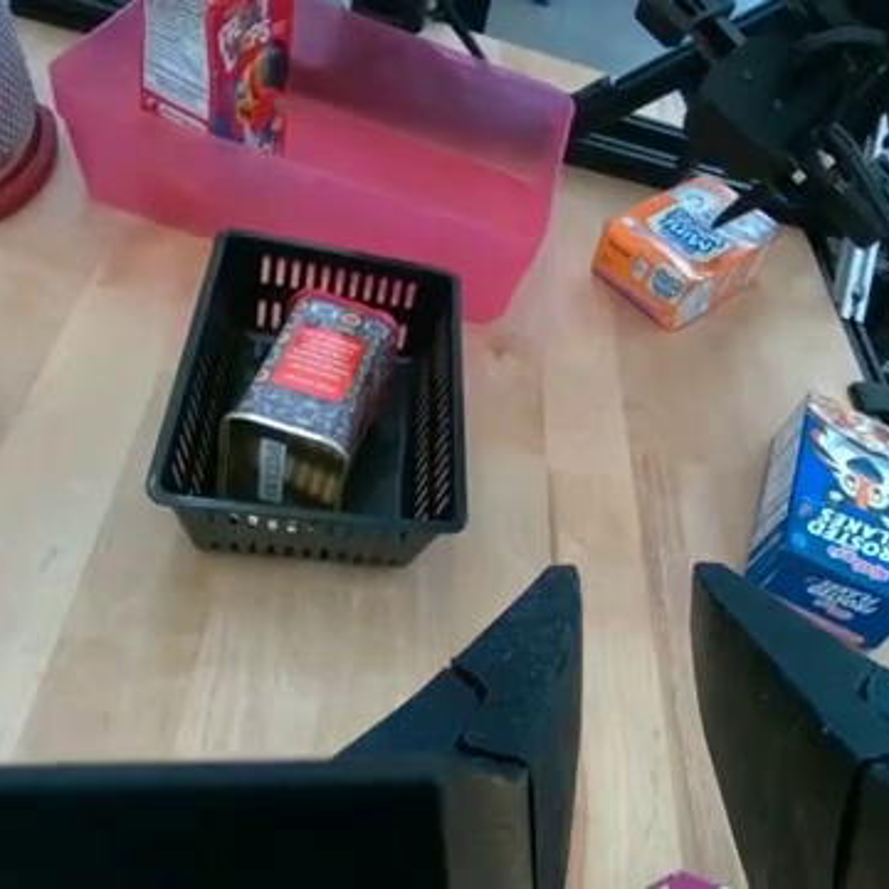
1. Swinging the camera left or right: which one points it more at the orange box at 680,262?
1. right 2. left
1.
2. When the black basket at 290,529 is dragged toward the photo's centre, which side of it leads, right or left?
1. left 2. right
2.
